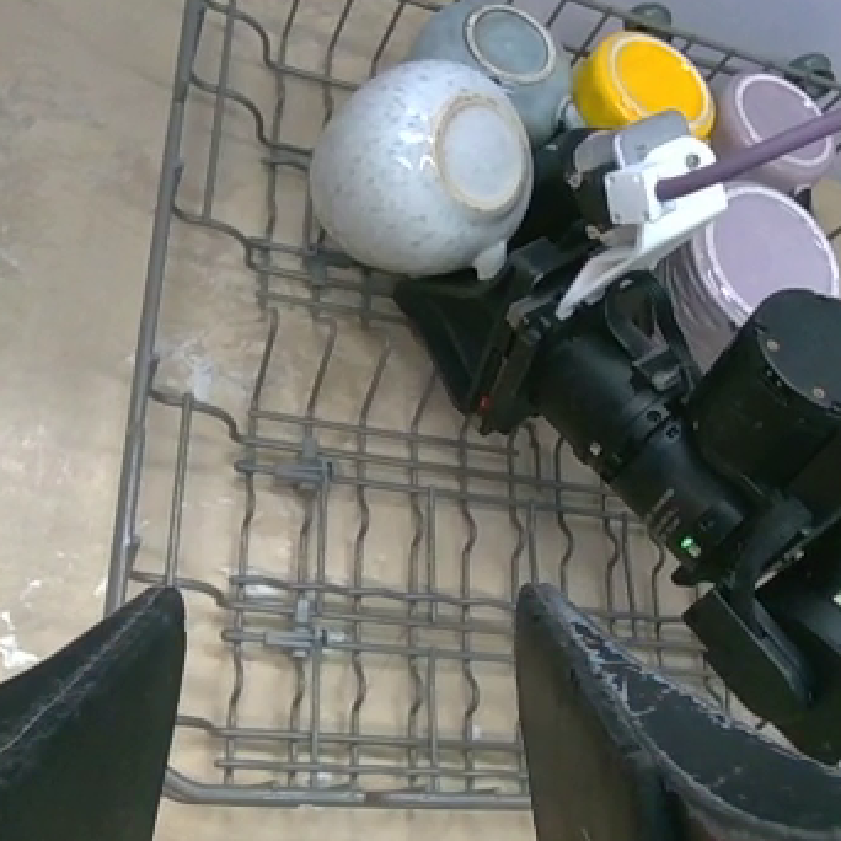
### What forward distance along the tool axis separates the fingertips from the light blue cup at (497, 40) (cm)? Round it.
approx. 42cm

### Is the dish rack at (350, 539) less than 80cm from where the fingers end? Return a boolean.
true

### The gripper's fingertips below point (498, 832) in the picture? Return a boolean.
false

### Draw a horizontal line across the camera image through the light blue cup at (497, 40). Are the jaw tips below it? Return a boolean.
true

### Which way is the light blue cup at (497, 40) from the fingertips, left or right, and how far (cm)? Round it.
right: 6cm

